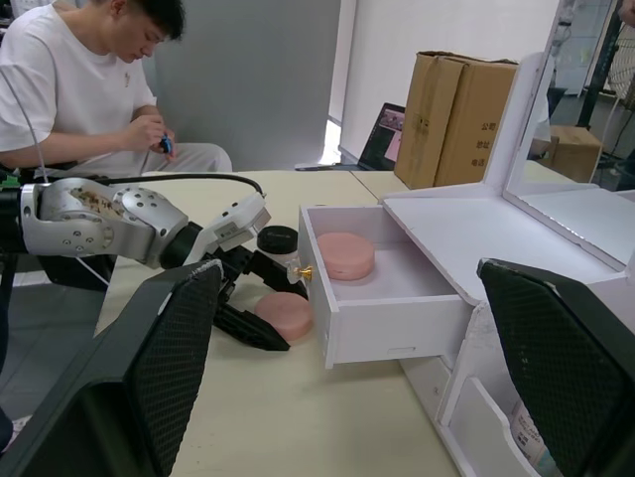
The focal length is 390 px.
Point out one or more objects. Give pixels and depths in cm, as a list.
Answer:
- round pink makeup sponge (345, 256): 32.6 cm

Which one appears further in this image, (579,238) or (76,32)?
(76,32)

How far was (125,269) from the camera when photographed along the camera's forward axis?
1.350 feet

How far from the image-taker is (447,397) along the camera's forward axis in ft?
0.876

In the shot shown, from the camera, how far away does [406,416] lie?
295mm

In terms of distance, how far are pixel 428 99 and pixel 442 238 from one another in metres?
0.449

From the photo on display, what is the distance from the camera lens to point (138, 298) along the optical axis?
7.3 centimetres

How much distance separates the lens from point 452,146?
0.636 metres

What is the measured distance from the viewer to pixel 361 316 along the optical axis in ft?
0.789

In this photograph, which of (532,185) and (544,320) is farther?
(532,185)

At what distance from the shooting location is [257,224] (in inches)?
13.20

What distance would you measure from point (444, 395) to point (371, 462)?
2.65 inches

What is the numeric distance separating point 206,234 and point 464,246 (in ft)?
0.689

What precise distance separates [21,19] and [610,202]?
1224mm

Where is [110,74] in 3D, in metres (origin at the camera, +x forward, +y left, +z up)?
(1.041, 0.571, 0.427)

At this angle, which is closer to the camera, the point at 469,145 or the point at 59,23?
the point at 469,145

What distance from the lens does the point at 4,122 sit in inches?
34.79

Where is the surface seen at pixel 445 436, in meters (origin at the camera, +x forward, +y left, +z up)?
(0.271, -0.087, -0.143)
